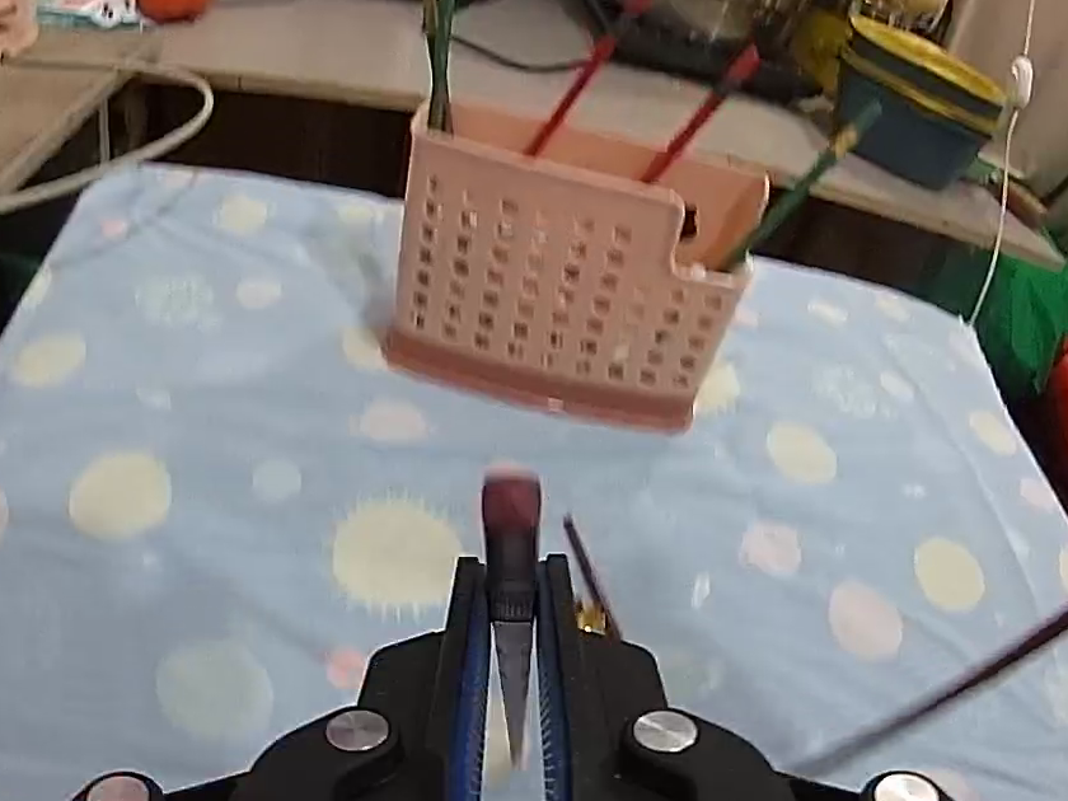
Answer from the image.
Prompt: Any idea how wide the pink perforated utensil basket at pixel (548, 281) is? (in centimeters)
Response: About 18.1 cm.

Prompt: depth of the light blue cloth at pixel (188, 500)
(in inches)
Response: About 13.9 in.

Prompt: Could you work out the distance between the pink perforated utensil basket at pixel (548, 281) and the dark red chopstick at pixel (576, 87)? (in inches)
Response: About 4.2 in.

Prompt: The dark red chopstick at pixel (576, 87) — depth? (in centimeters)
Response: About 39.8 cm.

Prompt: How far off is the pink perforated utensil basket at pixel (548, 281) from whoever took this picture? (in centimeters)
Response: About 40.1 cm.

